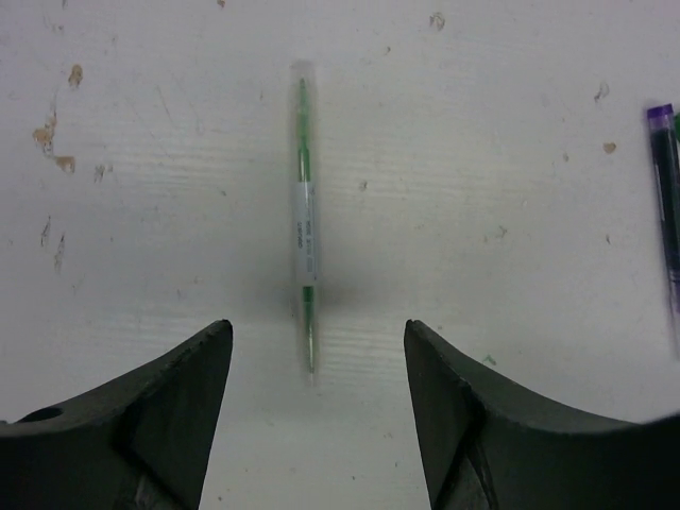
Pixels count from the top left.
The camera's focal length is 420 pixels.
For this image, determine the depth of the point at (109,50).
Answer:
Roughly 17.9 cm.
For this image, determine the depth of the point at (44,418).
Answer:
Roughly 6.9 cm.
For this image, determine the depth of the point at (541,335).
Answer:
Roughly 22.1 cm.
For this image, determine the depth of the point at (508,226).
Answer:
Roughly 21.0 cm.
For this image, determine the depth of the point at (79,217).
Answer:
Roughly 18.8 cm.
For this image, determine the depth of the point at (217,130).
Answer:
Roughly 18.8 cm.
